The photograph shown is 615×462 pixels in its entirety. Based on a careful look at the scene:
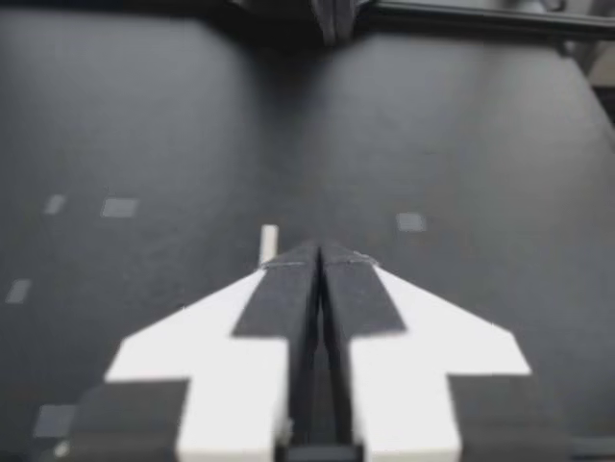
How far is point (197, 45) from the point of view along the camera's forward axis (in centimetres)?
61.7

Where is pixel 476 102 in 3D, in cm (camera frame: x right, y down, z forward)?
(14.2, -12.0, 58.5)

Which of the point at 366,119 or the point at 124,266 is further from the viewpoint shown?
the point at 366,119

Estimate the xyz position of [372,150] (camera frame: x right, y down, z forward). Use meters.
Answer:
(0.038, -0.065, 0.519)

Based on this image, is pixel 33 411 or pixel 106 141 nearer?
pixel 33 411

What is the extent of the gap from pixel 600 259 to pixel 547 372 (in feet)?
0.39

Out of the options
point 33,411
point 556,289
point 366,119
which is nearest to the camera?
point 33,411

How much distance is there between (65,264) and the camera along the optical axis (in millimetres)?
404

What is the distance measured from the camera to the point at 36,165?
1.543 feet

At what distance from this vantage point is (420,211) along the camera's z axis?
0.47m

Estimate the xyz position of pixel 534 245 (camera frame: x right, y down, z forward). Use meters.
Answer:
(0.153, 0.013, 0.452)

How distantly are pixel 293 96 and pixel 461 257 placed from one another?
0.754 ft

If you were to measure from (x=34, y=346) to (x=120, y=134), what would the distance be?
0.21m

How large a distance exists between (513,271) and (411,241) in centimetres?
7.4

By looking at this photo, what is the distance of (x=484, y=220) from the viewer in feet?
1.53

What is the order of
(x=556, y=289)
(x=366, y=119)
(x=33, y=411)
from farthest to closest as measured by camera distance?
(x=366, y=119)
(x=556, y=289)
(x=33, y=411)

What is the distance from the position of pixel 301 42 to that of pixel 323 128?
5.84 inches

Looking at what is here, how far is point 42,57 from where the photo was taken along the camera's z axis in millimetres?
578

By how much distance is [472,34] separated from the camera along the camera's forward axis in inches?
26.86

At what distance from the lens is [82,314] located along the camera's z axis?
37.7 centimetres

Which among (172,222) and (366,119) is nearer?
(172,222)

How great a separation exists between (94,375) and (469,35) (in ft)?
1.75

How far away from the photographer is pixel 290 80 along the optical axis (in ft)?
1.92
